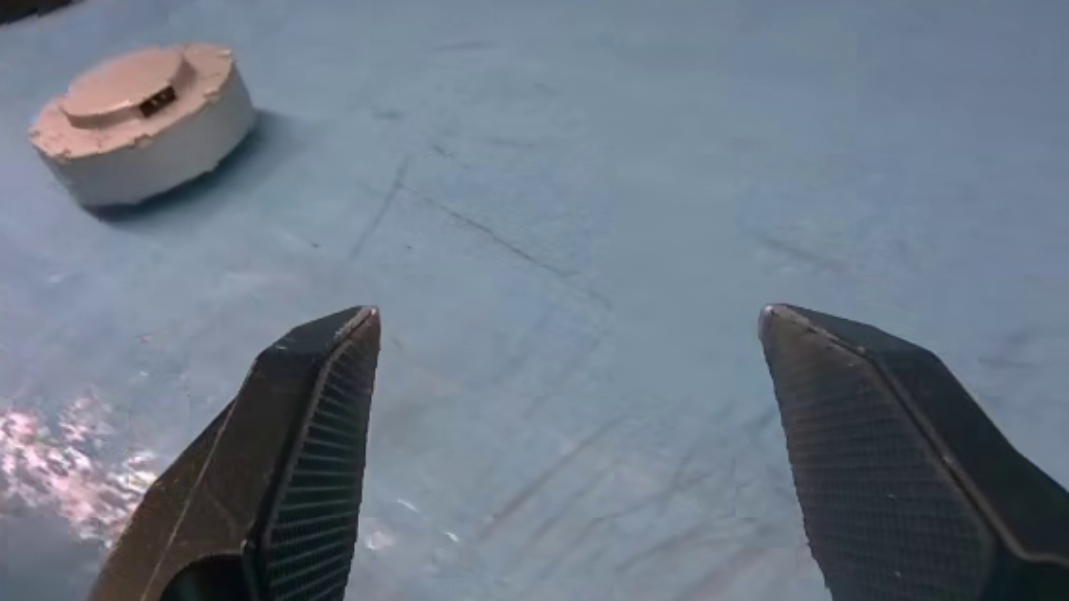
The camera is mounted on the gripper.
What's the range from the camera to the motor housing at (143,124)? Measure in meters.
0.309
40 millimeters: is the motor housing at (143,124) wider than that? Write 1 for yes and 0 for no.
1
